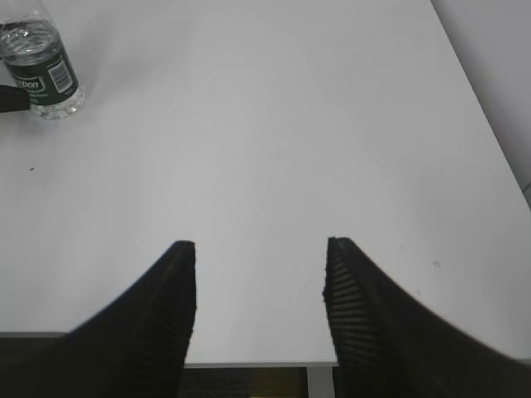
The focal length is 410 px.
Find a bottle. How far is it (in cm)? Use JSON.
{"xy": [41, 71], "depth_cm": 43.2}
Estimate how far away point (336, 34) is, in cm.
63.1
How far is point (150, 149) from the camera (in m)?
0.461
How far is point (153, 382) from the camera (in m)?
0.078
